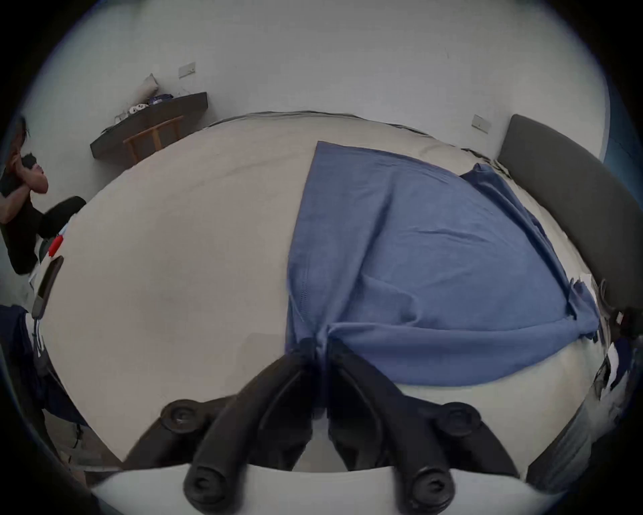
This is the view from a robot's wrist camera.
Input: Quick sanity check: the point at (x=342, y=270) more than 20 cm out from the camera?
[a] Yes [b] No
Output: [b]
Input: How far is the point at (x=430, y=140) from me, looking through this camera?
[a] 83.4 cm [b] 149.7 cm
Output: [a]
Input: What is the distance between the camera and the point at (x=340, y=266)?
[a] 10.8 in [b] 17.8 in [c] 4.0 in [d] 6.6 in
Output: [d]
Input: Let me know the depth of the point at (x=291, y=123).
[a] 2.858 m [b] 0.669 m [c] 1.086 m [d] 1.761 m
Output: [b]
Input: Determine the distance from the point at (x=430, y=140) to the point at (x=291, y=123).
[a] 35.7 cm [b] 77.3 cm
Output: [b]
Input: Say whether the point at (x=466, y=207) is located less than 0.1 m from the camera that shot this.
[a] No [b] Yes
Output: [a]
